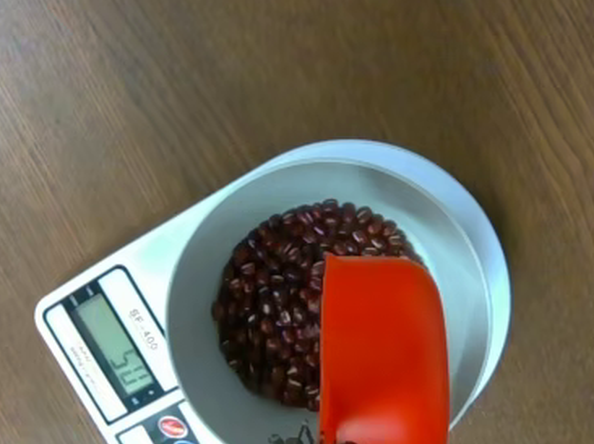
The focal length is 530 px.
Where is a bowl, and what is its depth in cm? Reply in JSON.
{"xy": [241, 415], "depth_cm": 21.4}
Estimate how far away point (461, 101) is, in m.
0.267
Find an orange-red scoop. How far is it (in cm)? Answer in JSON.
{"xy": [385, 342], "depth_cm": 10.9}
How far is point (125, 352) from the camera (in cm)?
26.7
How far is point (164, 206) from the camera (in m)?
0.277
